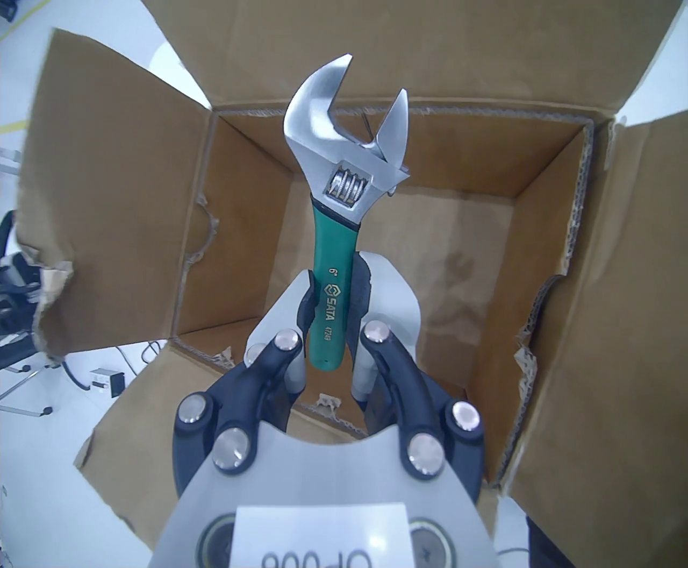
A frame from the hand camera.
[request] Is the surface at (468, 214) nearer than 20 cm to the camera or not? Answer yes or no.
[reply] No
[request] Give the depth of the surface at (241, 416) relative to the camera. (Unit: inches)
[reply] ~2.5 in
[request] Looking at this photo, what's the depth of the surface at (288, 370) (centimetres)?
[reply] ~8.2 cm
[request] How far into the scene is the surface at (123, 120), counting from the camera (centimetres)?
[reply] ~17.5 cm
